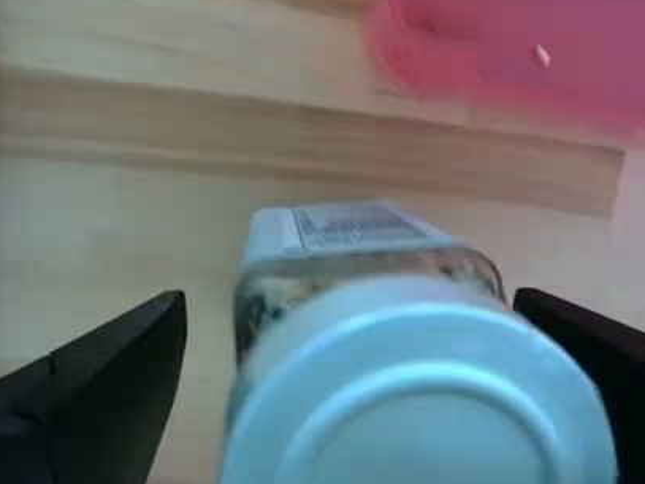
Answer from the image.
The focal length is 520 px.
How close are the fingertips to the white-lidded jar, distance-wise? about 57 mm
